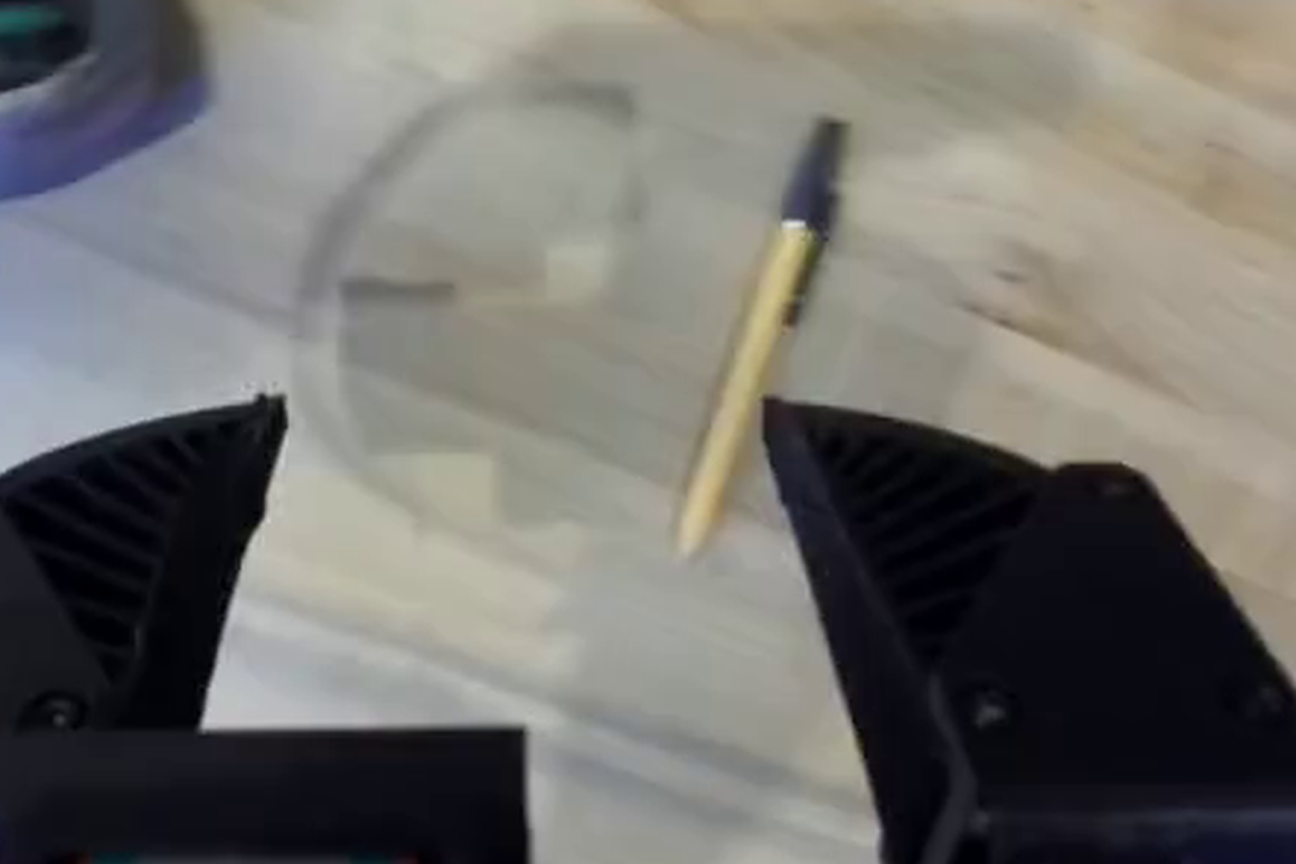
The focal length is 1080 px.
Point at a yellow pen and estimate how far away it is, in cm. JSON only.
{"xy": [756, 342], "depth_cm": 34.0}
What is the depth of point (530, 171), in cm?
33.5
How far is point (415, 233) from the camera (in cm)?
33.9
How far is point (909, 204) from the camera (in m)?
0.337
